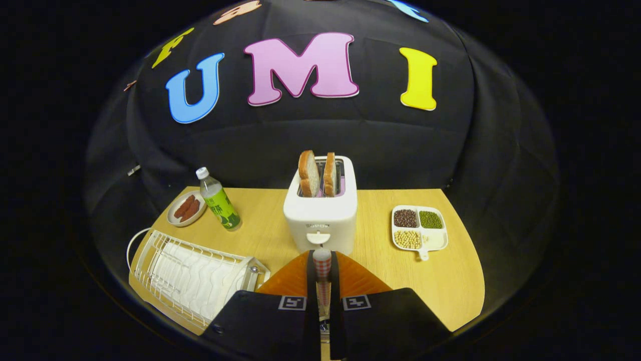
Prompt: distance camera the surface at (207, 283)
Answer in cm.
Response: It's 24.3 centimeters away.

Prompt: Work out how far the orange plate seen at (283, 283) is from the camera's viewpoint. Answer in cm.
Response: I'd estimate 8.5 centimeters.

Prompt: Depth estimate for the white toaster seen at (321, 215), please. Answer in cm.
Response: 23.7 centimeters or so.

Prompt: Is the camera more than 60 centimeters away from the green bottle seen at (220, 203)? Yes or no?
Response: no

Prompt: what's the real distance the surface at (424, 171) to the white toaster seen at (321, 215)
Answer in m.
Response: About 0.587 meters, straight-line.

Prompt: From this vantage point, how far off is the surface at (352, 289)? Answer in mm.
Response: It's about 79 millimeters away.

